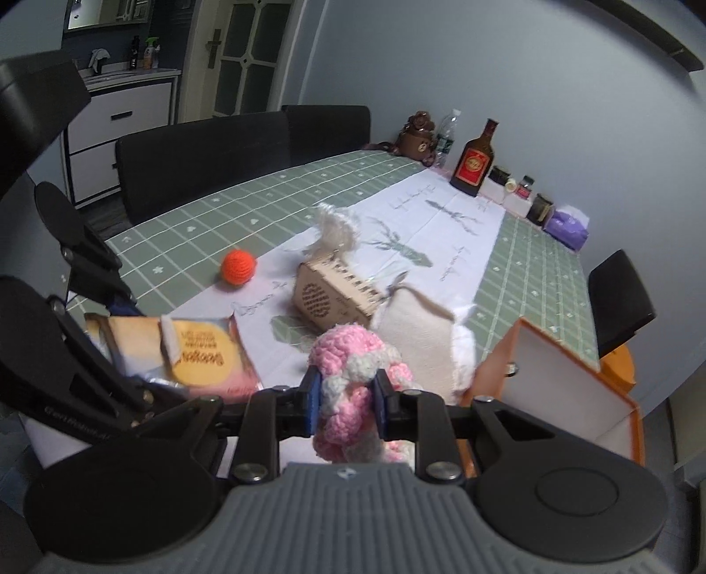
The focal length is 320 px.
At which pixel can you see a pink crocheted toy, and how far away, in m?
(353,371), 0.132 m

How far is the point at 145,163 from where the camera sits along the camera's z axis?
44.6 centimetres

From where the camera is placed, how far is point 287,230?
53.9 centimetres

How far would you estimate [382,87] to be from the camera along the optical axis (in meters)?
1.06

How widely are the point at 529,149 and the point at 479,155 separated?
237 millimetres

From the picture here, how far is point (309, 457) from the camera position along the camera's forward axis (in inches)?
11.04

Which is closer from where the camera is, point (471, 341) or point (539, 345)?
point (539, 345)

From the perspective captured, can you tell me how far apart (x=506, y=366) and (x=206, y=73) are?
2133 mm

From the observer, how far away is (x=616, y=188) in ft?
2.63

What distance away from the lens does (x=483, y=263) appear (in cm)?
64.3

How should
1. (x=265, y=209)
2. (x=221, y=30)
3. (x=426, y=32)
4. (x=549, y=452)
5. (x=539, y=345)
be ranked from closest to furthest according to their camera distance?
(x=549, y=452) → (x=539, y=345) → (x=265, y=209) → (x=426, y=32) → (x=221, y=30)

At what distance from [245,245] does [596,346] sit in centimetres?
69.8

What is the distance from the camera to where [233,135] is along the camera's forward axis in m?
0.59

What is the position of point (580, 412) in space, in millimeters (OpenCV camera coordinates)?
(295, 145, 324)

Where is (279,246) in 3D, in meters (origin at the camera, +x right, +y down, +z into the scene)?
(-0.105, -0.078, 0.500)

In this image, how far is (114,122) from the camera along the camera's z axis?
1292 mm

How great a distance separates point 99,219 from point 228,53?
1.20 metres

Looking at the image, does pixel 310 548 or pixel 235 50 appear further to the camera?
pixel 235 50
